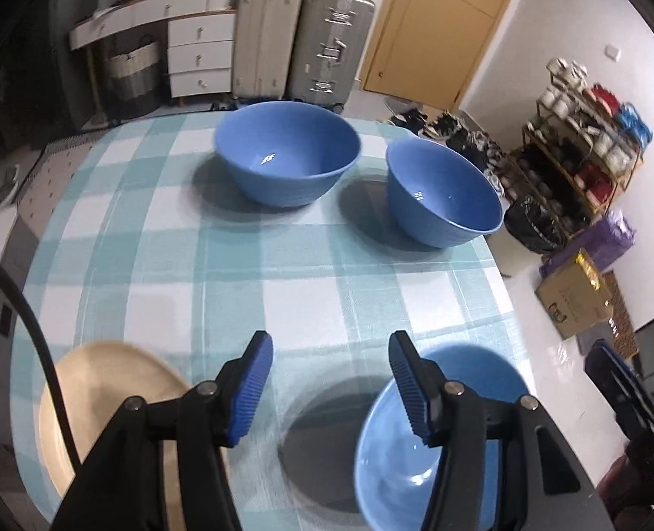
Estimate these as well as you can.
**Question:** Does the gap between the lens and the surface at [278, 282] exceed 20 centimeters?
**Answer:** yes

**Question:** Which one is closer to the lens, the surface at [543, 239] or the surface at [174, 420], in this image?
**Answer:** the surface at [174, 420]

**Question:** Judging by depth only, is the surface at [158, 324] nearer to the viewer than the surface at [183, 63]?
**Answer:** yes

